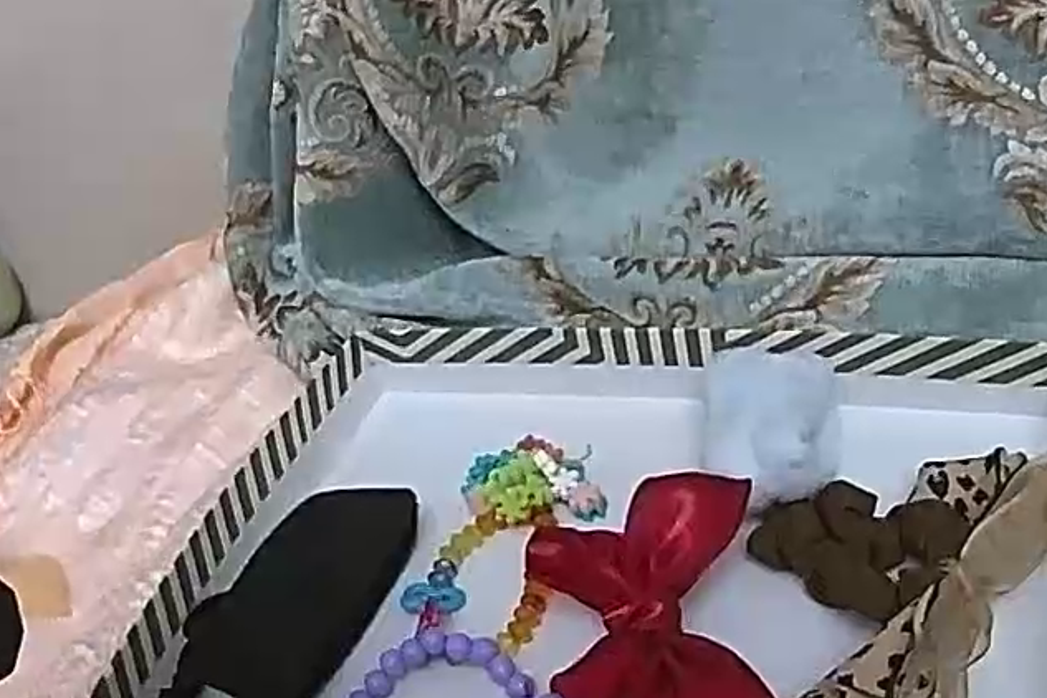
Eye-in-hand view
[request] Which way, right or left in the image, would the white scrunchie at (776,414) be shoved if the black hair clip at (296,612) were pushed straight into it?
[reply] Right
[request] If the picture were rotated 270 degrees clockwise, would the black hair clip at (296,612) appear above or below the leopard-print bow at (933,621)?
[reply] Below
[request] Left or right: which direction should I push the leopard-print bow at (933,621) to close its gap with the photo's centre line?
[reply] Left
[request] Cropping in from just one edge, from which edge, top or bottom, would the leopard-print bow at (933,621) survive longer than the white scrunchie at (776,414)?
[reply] Top
